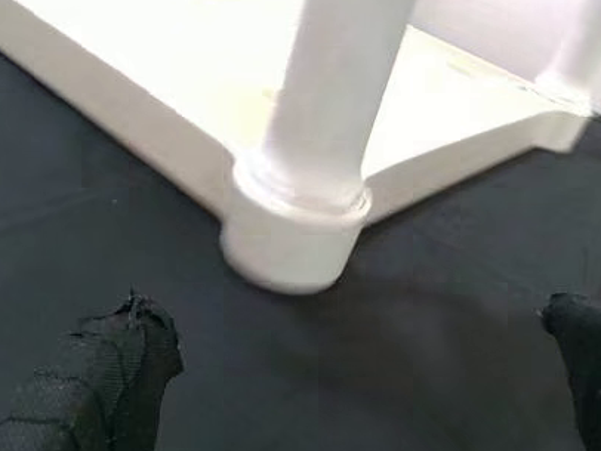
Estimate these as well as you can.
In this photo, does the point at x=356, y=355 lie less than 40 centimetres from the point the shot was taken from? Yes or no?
yes

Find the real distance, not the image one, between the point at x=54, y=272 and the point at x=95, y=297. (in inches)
0.7 inches

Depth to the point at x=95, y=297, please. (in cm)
20.8 centimetres

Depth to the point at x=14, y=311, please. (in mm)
195 millimetres

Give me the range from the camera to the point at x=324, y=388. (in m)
0.204 metres

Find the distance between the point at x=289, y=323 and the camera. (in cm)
22.3 centimetres

